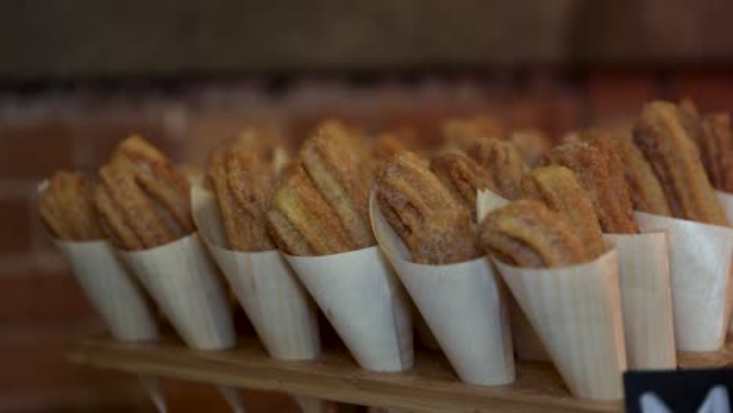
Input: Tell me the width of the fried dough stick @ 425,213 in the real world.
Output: 33 mm
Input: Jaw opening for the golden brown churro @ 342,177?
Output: 29 mm
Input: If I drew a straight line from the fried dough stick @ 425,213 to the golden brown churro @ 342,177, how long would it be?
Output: 70 mm
